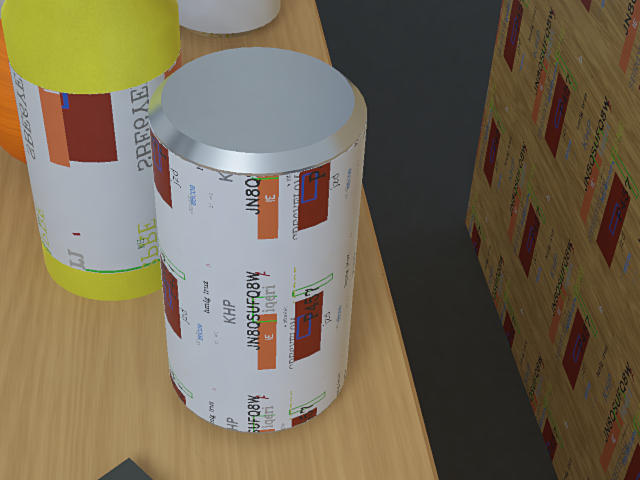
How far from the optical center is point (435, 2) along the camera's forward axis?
212.6 centimetres

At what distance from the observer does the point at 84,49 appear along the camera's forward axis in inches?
13.48

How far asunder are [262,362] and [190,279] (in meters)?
0.038

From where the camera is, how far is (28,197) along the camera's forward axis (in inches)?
18.29

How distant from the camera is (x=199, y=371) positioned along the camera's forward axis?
351 mm

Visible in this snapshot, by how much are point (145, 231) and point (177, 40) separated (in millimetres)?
76

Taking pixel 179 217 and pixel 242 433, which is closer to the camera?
pixel 179 217

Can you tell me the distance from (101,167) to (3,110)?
0.088 metres

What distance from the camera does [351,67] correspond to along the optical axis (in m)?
1.922

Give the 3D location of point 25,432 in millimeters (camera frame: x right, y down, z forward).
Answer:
(-104, 68, 365)

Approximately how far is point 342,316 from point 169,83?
0.097 m

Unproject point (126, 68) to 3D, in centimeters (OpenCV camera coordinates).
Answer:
(-6.5, -5.8, 35.2)

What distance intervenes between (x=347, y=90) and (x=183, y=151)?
0.056m

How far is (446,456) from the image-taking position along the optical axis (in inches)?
49.31

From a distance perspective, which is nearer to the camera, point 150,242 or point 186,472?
point 186,472

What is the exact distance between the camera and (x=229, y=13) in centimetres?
56.2

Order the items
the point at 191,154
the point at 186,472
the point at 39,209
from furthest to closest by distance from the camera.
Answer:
the point at 39,209, the point at 186,472, the point at 191,154

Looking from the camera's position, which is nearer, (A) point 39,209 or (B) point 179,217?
(B) point 179,217

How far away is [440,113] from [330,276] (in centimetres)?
152.0

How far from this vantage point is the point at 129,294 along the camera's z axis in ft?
1.365

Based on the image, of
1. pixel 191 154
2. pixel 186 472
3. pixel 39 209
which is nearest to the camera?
pixel 191 154

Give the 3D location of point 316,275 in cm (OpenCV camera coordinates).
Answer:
(-0.1, 1.1, 32.3)

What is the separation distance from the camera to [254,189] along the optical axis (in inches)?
11.53
